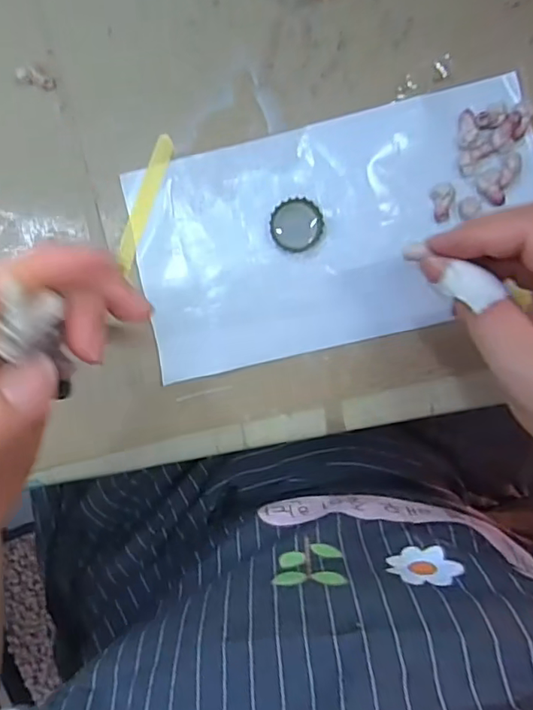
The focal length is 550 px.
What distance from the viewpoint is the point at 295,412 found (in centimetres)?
32.4

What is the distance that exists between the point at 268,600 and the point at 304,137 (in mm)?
237

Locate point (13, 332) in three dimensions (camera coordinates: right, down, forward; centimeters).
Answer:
(-8.1, -0.7, 16.3)

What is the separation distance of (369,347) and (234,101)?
6.15 inches

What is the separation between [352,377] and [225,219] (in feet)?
0.378

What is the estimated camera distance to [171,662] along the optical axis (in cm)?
24.9

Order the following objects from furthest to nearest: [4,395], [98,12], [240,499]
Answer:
[240,499] > [98,12] > [4,395]

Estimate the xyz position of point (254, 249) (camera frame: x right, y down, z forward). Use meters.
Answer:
(-0.008, -0.059, 0.303)

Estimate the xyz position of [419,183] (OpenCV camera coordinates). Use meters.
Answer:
(0.079, -0.093, 0.307)

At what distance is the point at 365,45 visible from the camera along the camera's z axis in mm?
297

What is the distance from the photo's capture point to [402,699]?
0.704 ft

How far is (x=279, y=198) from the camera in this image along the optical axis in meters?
0.298

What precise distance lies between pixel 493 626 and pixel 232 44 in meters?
0.299

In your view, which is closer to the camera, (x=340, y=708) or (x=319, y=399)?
(x=340, y=708)

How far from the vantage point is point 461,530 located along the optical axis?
0.328 meters

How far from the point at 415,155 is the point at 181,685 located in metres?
0.282

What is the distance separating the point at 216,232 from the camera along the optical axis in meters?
0.300

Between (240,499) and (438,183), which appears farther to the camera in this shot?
(240,499)

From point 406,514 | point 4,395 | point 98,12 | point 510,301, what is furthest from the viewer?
point 406,514

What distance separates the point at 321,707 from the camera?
21.5cm

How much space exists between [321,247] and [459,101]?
10.3cm

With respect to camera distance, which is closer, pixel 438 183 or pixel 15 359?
pixel 15 359

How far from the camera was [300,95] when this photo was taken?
0.297 meters
